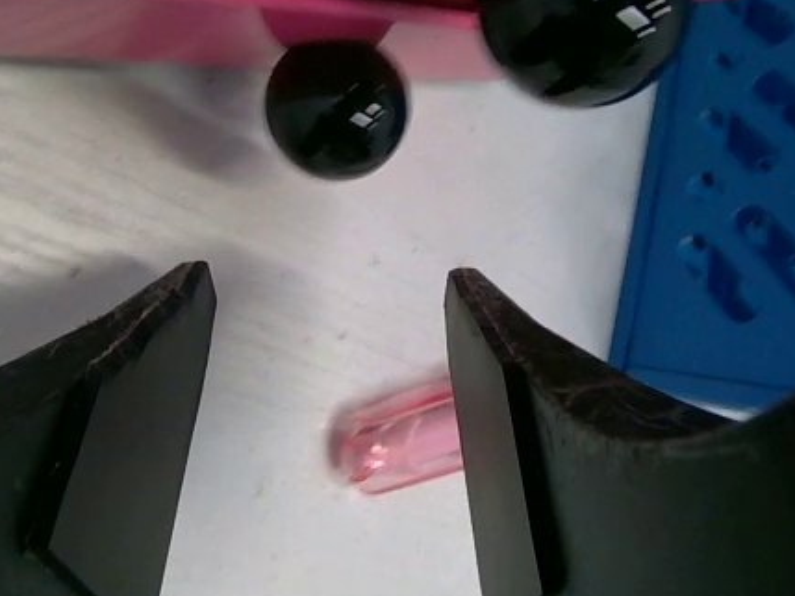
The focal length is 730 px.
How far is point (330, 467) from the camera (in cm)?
18.9
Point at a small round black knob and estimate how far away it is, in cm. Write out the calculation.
Location: (336, 110)
Edge pixels: (265, 110), (406, 110)
Size in the image = 406 - 265 = 141 px
Actual size ≈ 2.8 cm
Distance from the camera = focal length · actual size / size in the image = 730 · 2.8 / 141 = 14.5 cm
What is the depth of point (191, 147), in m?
0.170
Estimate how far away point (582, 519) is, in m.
0.061
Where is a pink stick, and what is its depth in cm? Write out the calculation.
Location: (395, 439)
Edge pixels: (385, 399), (410, 484)
Size in the image = √((410 - 385)² + (484 - 399)²) = 89 px
Actual size ≈ 2.5 cm
Distance from the camera = focal length · actual size / size in the image = 730 · 2.5 / 89 = 20.5 cm
